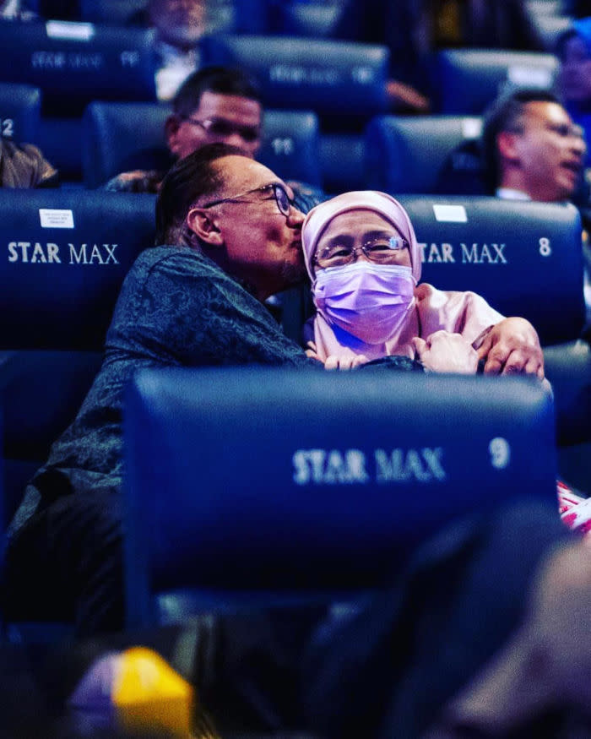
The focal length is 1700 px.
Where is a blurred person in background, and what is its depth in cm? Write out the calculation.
Position in the image: (213, 123)
Opposite edges: (105, 186), (262, 115)
Size in the image = sqrt((262 - 105)^2 + (186 - 115)^2) = 172 px
Actual size ≈ 33.3 cm
Depth = focal length * actual size / size in the image = 1700 * 33.3 / 172 = 329.1 cm
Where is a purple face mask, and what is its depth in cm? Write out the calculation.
Position in the image: (365, 298)
Opposite edges: (312, 293), (411, 301)
Size in the image = sqrt((411 - 312)^2 + (301 - 293)^2) = 99 px
Actual size ≈ 14.3 cm
Depth = focal length * actual size / size in the image = 1700 * 14.3 / 99 = 245.6 cm
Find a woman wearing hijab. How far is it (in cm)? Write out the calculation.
Position in the image: (395, 298)
Opposite edges: (302, 236), (542, 377)
Size in the image = sqrt((542 - 302)^2 + (377 - 236)^2) = 278 px
Actual size ≈ 40.6 cm
Depth = focal length * actual size / size in the image = 1700 * 40.6 / 278 = 248.3 cm
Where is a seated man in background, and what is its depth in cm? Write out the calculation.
Position in the image: (157, 330)
Opposite edges: (29, 617), (265, 168)
Size in the image = sqrt((265 - 29)^2 + (617 - 168)^2) = 507 px
Actual size ≈ 69.0 cm
Depth = focal length * actual size / size in the image = 1700 * 69.0 / 507 = 231.4 cm
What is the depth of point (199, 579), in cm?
179.5
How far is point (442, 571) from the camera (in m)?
1.647
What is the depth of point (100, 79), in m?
3.960
